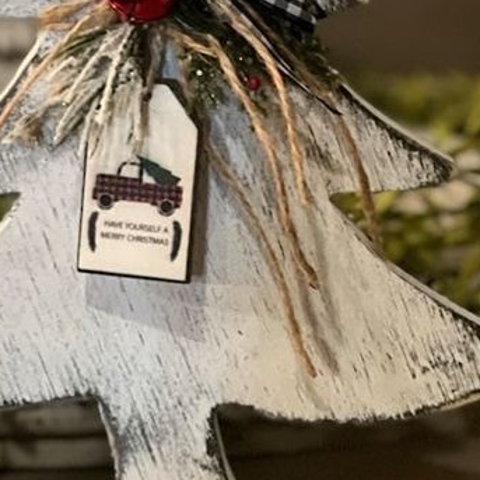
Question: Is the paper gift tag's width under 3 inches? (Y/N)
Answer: Y

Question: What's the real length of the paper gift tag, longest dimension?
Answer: Roughly 2.9 inches

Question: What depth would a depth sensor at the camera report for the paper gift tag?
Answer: Roughly 40.0 inches

